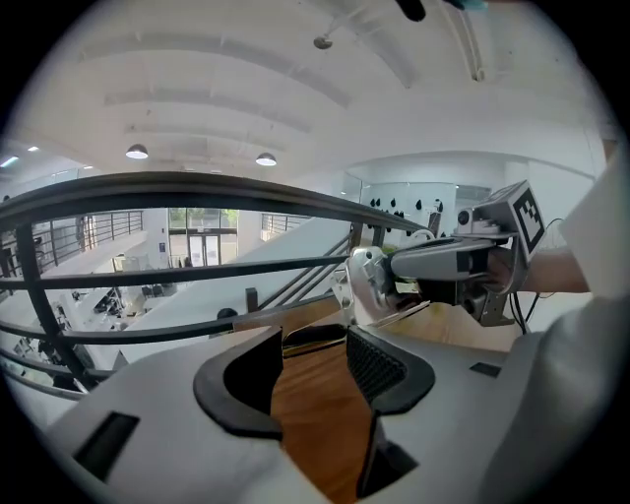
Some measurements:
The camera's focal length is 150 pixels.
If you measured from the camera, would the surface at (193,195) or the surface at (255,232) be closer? surface at (193,195)
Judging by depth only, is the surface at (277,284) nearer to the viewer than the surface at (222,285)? nope
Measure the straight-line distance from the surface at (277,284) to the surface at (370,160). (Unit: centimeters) 282
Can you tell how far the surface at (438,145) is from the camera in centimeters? 151
